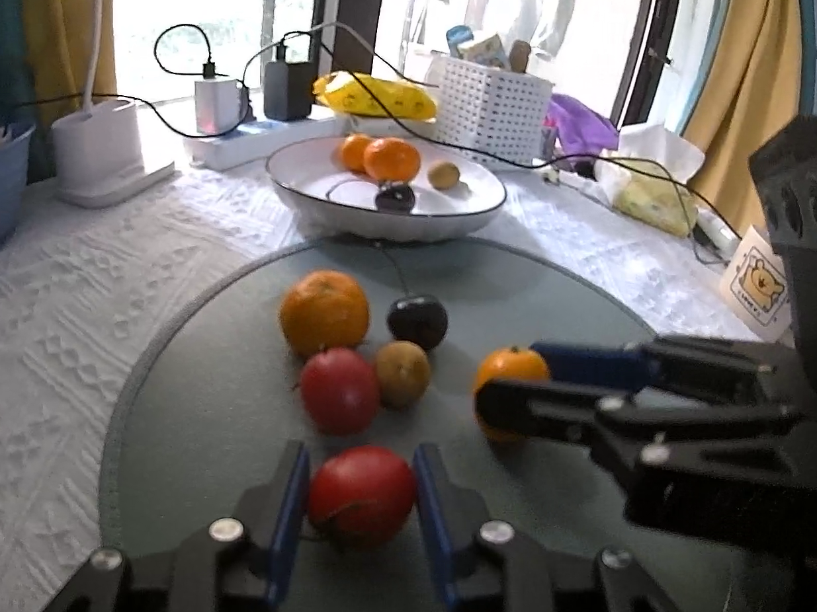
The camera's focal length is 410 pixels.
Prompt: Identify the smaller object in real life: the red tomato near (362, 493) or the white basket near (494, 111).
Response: the red tomato

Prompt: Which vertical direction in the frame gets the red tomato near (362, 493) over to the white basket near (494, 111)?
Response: up

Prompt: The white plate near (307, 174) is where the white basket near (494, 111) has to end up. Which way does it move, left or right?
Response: left

